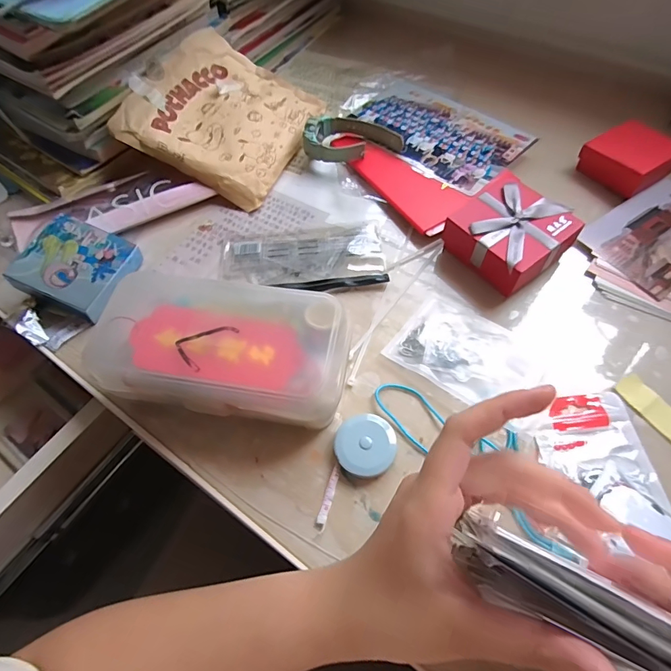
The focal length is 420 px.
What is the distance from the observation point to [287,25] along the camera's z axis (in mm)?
638

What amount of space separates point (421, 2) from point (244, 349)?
0.657 meters

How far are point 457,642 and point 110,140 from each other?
0.576 m

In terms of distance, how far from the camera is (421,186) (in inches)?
18.49

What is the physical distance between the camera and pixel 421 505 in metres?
0.192

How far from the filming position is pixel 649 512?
0.295 metres

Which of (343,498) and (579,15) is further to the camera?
(579,15)

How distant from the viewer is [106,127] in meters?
0.474

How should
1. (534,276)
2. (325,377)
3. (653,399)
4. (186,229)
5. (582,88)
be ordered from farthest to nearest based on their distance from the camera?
(582,88)
(186,229)
(534,276)
(653,399)
(325,377)

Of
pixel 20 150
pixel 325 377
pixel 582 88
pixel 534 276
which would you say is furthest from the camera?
pixel 582 88

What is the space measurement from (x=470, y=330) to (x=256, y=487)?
0.230 metres

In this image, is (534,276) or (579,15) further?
(579,15)

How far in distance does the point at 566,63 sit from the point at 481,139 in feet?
0.743

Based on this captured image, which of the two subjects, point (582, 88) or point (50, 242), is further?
point (582, 88)

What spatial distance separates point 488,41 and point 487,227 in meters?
0.433

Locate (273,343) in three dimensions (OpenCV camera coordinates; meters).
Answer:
(-0.049, 0.006, 0.330)

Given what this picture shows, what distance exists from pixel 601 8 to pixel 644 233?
328 millimetres

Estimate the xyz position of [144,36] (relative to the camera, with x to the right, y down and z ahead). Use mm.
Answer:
(-223, -348, 486)

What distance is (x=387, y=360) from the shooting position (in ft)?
1.245

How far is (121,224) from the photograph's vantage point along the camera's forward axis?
18.11 inches

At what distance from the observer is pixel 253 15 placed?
1.990 ft

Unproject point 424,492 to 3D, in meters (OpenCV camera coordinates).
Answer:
(0.041, 0.073, 0.193)

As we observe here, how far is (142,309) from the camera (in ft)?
1.095
